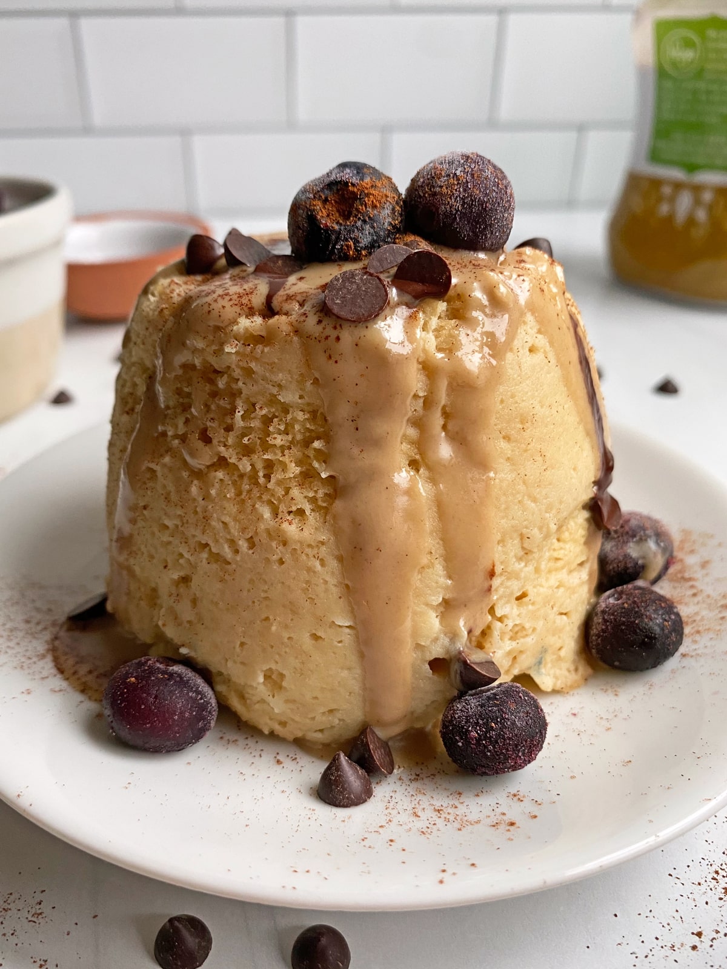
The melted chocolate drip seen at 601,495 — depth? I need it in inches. about 8.8 in
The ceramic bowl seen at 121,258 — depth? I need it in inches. about 15.6 in
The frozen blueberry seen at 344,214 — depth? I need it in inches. about 8.0 in
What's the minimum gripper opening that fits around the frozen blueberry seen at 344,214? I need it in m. about 0.017 m
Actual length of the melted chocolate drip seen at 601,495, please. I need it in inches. about 1.3 in
